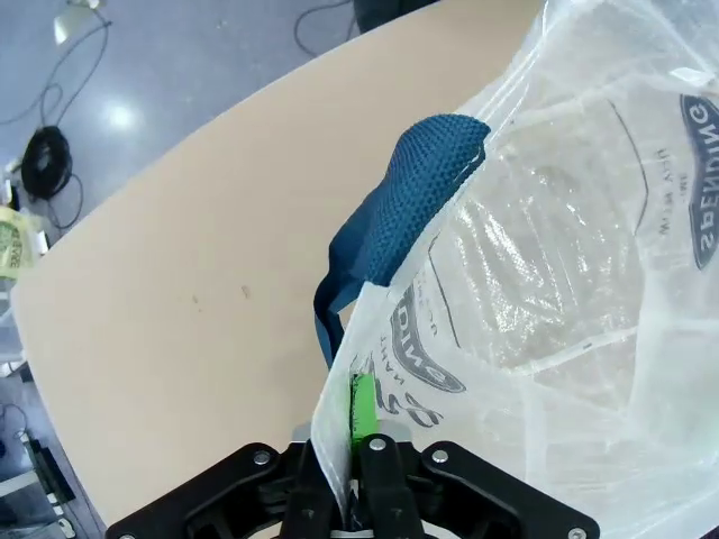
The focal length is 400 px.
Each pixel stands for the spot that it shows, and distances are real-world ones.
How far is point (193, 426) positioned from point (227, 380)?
0.076 m

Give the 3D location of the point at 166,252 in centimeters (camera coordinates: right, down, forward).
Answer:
(-23.2, -4.5, 42.8)

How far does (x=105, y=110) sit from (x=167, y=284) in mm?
1587

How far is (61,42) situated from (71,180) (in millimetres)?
1000

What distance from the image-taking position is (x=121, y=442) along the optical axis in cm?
43.5

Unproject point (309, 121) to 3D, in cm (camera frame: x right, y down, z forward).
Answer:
(-6.2, -18.0, 40.3)

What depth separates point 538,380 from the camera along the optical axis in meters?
0.320

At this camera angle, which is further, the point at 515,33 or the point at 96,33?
the point at 96,33

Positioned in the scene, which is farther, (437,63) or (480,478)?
(437,63)

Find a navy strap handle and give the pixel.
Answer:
(416,202)

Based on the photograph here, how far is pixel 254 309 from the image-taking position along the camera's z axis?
1.346 feet

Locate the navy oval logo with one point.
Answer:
[701, 168]

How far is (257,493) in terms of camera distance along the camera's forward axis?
3.65 inches

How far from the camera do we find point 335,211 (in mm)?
397

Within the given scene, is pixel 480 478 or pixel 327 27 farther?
pixel 327 27

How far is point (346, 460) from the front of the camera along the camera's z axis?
0.102m

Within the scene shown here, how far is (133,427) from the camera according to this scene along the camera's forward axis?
0.433 metres

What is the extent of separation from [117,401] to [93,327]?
10.1 centimetres

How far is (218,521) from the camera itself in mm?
82
